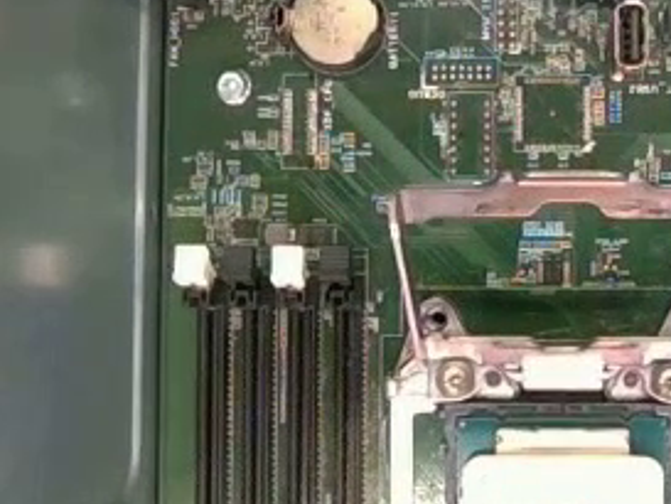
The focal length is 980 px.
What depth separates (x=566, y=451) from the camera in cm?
20.5

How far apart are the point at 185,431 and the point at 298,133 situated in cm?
7.1

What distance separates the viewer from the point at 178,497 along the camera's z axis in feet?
0.75

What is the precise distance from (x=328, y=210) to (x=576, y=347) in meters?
0.06

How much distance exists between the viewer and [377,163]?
0.22 metres

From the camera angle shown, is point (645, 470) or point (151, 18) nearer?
point (645, 470)

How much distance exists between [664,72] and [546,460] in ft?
0.29

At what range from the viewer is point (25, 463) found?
0.594ft

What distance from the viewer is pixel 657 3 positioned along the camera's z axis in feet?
0.68

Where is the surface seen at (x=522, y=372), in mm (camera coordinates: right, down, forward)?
(40, 26, 208)

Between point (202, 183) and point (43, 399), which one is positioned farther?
point (202, 183)

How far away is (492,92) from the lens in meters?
0.21

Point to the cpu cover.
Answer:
[566,195]

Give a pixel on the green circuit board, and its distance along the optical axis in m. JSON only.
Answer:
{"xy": [527, 111], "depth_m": 0.213}

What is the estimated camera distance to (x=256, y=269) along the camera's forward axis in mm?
212

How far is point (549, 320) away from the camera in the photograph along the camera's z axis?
0.696 feet

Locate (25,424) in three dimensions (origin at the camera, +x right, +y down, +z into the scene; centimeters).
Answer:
(-5.2, 2.9, 18.0)
